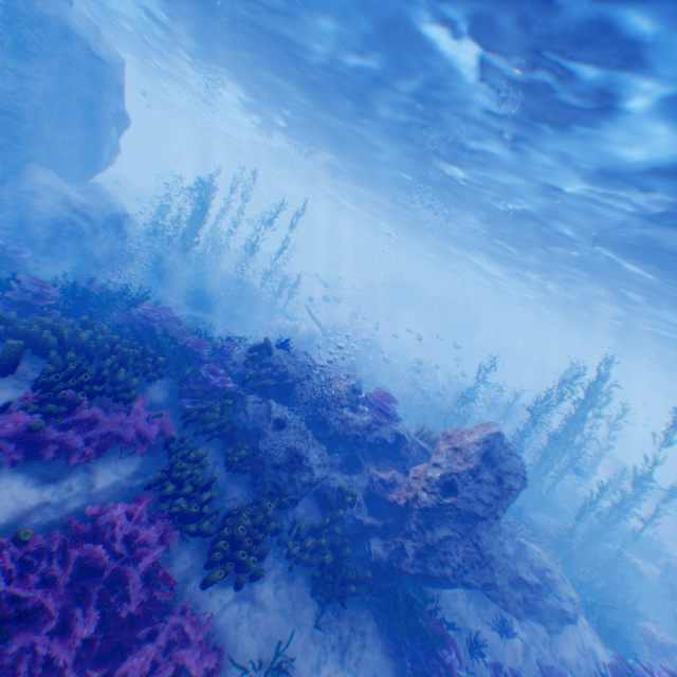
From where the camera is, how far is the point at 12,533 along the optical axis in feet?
15.4

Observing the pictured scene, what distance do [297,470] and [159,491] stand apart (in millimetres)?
2821

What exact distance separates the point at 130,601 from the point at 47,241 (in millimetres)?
17486

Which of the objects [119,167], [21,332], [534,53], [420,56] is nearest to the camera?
[21,332]

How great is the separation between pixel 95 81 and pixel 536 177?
67.1ft

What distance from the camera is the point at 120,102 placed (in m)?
17.5

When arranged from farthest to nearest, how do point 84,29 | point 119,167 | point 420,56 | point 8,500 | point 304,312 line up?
point 119,167 > point 304,312 > point 84,29 > point 420,56 > point 8,500

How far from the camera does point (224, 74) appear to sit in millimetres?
20844

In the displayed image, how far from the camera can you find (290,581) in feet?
22.5

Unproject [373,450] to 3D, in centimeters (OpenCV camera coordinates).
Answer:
(106, 333, 1010)

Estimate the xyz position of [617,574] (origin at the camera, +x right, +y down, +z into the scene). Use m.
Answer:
(12.19, 10.34, 14.80)

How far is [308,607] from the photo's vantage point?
22.0ft

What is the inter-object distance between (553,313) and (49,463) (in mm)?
42624

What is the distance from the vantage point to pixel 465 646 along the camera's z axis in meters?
7.66

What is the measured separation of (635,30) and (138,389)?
12472mm

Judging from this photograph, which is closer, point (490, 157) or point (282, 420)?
point (282, 420)

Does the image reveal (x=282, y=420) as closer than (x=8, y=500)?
No

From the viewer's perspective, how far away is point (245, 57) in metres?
16.8

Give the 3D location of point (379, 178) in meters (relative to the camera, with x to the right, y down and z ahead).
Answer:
(2.90, -11.41, 24.09)

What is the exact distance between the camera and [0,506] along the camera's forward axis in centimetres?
475

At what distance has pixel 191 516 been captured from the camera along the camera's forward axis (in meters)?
6.24

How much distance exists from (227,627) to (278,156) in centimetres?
3899

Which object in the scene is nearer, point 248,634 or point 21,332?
point 248,634
